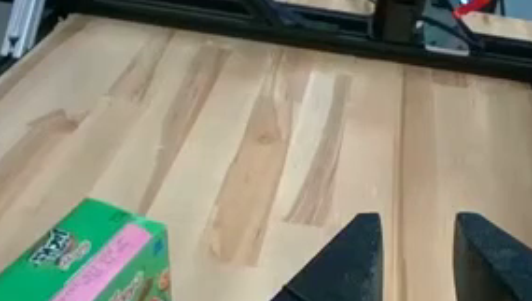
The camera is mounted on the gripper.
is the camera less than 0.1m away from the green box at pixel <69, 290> no
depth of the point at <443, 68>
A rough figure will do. 0.67m
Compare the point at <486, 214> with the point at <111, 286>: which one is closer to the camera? the point at <111, 286>
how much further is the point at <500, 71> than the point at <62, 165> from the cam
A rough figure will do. 0.15m
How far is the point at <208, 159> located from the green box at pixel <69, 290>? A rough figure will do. 0.27m
